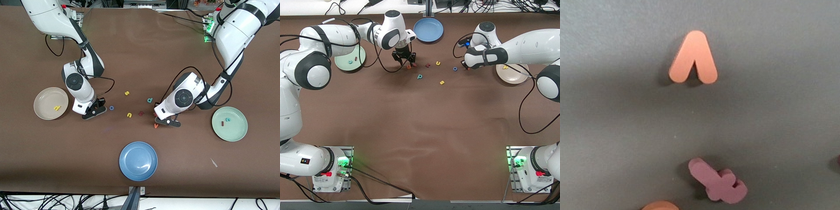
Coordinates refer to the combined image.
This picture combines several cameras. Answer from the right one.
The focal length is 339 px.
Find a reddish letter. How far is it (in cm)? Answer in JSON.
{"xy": [717, 180], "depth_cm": 17.5}
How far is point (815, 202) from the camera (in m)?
0.193
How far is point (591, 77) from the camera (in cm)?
16.1
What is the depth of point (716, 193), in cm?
17.6
